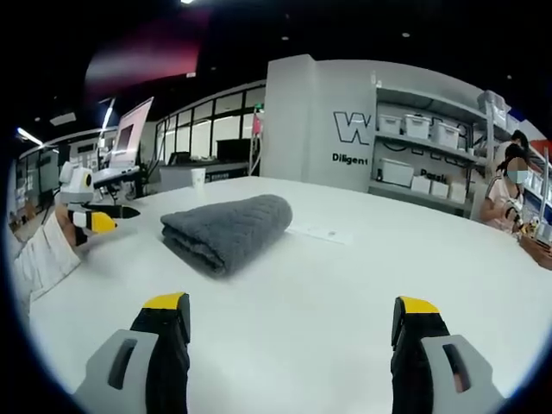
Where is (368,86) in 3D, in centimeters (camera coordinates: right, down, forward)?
(118.7, -184.9, 194.2)

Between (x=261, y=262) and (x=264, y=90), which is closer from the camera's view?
(x=261, y=262)

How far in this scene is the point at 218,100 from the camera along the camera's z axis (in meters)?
3.794

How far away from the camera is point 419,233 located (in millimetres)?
410

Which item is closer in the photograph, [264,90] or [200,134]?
[264,90]

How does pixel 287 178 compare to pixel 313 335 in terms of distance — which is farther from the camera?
pixel 287 178

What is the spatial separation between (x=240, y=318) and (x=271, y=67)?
3.375 metres

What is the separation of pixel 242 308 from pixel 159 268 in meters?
0.148

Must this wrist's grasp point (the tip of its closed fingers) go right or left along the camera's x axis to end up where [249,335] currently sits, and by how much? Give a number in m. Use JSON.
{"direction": "left", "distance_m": 0.046}

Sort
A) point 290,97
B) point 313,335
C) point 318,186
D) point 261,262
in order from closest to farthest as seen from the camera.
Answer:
point 313,335 → point 261,262 → point 318,186 → point 290,97

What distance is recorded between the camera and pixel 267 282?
8.83 inches

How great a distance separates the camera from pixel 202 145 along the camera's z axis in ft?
14.499

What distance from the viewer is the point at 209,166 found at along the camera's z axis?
7.215ft

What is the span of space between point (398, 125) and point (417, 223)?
1.730 meters

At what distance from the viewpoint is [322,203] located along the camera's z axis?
0.622 m

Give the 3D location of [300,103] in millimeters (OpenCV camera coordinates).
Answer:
(220, -1691, 2398)

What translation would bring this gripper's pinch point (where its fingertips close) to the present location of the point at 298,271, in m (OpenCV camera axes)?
(0.007, 0.025, 0.126)

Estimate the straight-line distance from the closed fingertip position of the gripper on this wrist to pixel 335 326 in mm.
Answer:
79

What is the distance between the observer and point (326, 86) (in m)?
2.213

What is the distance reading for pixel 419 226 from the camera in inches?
18.24

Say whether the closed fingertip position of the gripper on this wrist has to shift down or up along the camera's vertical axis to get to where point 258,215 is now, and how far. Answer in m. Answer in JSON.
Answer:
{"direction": "up", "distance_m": 0.055}

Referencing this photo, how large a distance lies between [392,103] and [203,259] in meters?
2.709

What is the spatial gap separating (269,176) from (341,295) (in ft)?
9.404

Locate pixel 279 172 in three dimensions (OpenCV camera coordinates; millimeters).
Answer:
(-99, -676, 2872)

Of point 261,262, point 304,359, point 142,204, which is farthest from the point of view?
point 142,204

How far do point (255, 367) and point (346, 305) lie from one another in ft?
0.410

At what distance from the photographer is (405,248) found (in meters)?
0.324
